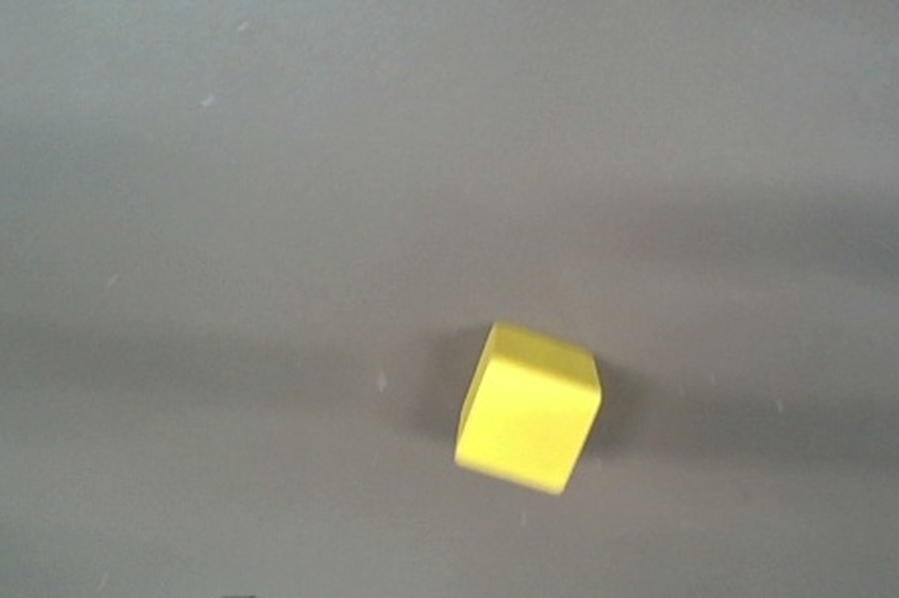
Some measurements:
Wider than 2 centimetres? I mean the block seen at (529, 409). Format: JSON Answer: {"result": true}
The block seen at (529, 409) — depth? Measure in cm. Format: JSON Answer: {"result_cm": 32.5}
